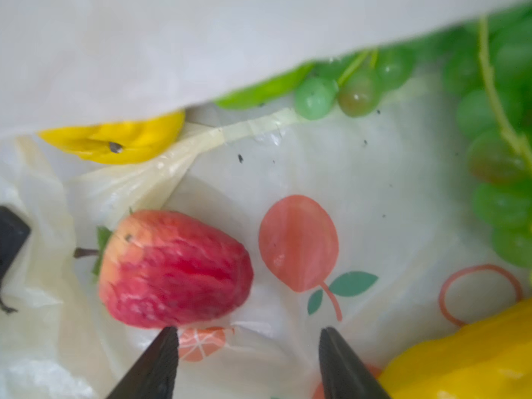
**do i go right to grab the ridged yellow fruit at <530, 358>?**
Yep.

